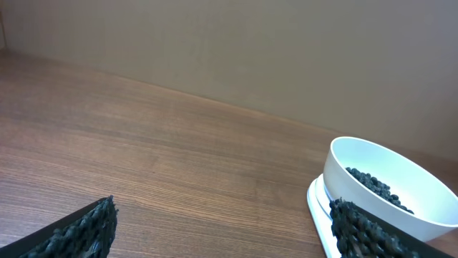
### how far from the white bowl @ (426, 197) are the gripper tips right now
Tell me briefly.
Looks like 370 millimeters.

